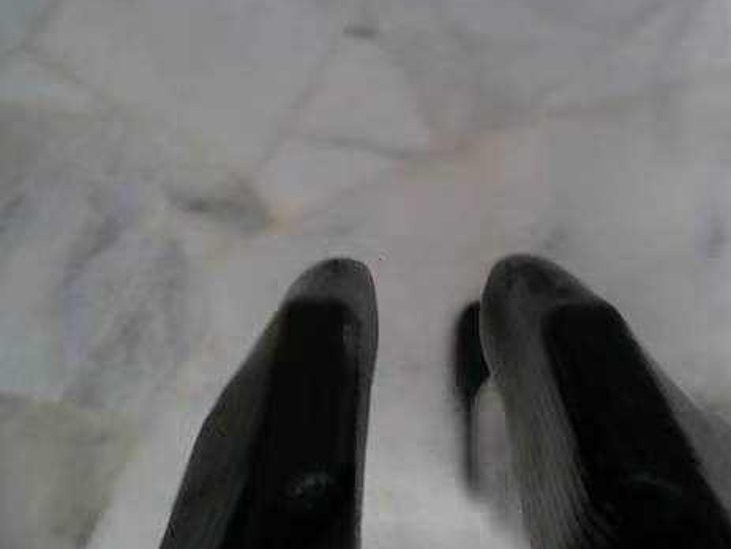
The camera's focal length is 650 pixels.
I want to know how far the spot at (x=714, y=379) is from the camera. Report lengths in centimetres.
That's 63.0 cm.
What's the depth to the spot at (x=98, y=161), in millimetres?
Around 759 mm.
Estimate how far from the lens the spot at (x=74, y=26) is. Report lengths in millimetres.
Looks like 804 mm.
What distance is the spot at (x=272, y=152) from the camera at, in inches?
It's roughly 27.6 in from the lens.
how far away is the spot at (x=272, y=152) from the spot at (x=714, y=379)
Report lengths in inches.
Best guess: 20.2 in.
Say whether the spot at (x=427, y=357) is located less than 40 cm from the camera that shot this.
no
